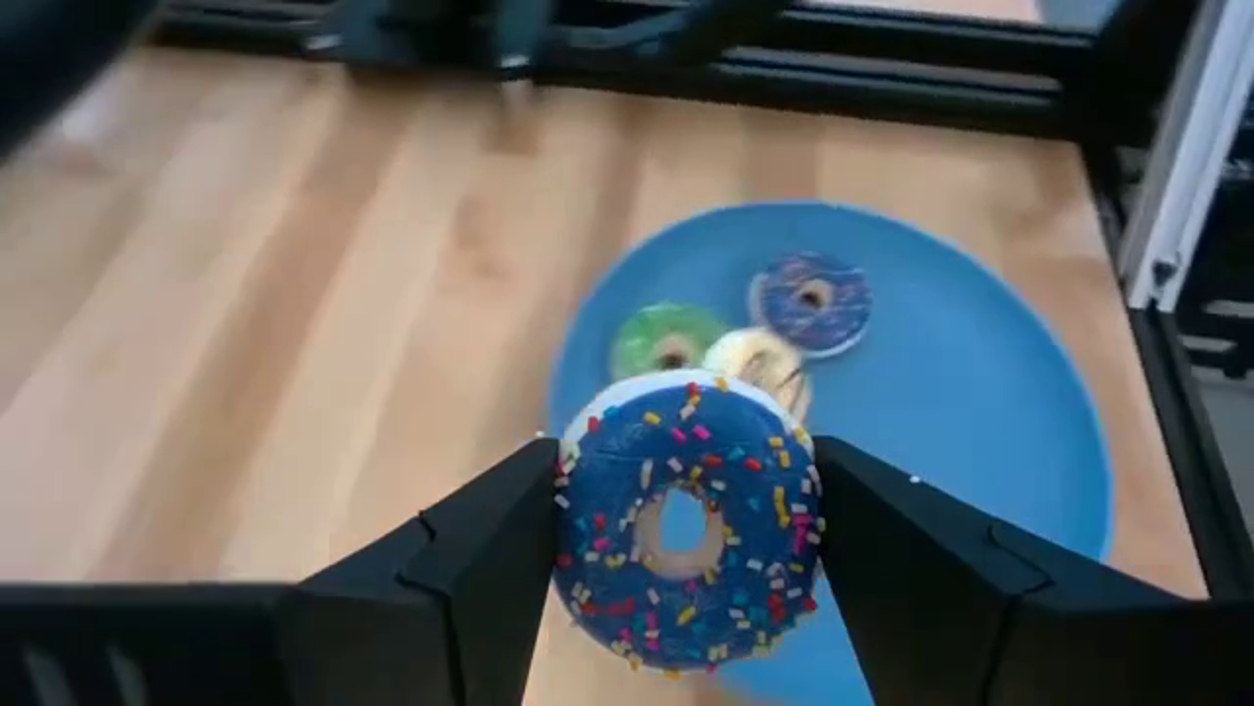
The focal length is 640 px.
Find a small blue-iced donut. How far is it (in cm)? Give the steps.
Pixel: (680, 430)
Opposite edges: (561, 519), (819, 519)
Apparent size = 819 - 561 = 258 px
True size ≈ 4.0 cm
Depth = focal length * true size / apparent size = 640 * 4.0 / 258 = 9.9 cm
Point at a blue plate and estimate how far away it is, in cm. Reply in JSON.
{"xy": [955, 395], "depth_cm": 25.0}
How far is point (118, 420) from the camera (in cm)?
25.4
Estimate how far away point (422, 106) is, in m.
0.350
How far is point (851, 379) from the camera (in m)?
0.255
